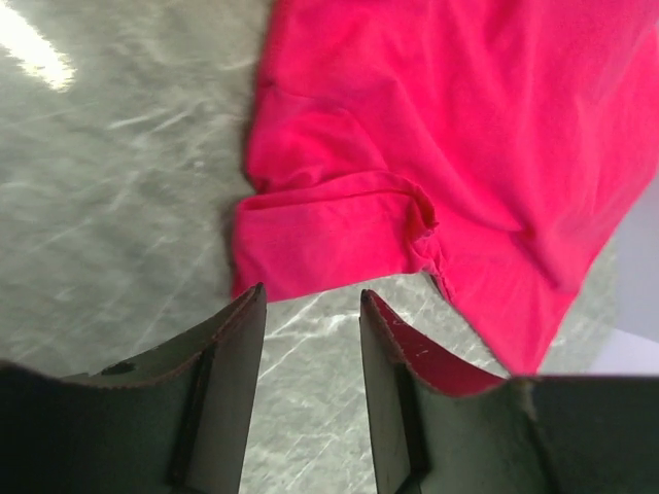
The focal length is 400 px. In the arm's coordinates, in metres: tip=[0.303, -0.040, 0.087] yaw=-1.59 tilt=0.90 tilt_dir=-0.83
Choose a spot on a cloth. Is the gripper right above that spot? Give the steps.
Cloth: pixel (470, 143)
Spot straight below the gripper: (215, 249)
Offset right in the picture: about 0.199 m
Offset up in the picture: about 0.046 m
Picture right, in the arm's axes = (cos(yaw), sin(yaw)) = (cos(-1.59), sin(-1.59)) = (-0.019, -1.000)
Picture up, in the arm's axes = (-sin(yaw), cos(yaw)) = (1.000, -0.019)
Move = offset right * picture right + offset up * picture up = 0.199 * (-0.019, -1.000) + 0.046 * (1.000, -0.019) = (0.042, -0.200) m
New position = tip + move = (0.303, -0.040) + (0.042, -0.200) = (0.345, -0.240) m
Length of the move = sqrt(0.042^2 + (-0.200)^2) = 0.204 m
Lined up (within 0.02 m)? 0.204 >= 0.02, so no
